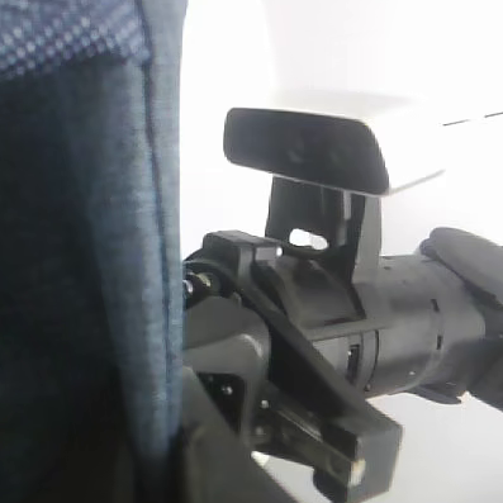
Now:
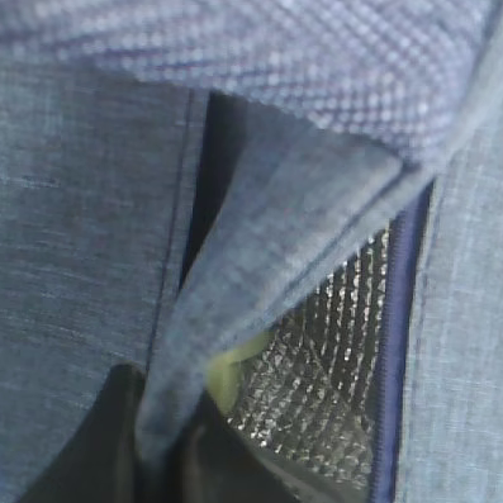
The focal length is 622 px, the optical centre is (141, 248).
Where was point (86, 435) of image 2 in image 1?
on the gripper
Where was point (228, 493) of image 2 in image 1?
on the gripper
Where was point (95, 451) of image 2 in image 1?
on the gripper
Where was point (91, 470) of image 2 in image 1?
on the gripper
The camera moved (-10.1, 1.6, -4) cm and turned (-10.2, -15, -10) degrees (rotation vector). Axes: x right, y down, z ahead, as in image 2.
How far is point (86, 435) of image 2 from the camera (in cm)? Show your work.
Same point in image 1: it moves with the camera, so can't triangulate
Estimated depth ≈ 9.1 cm
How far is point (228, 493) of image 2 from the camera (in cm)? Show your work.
Same point in image 1: it moves with the camera, so can't triangulate
Estimated depth ≈ 7.6 cm
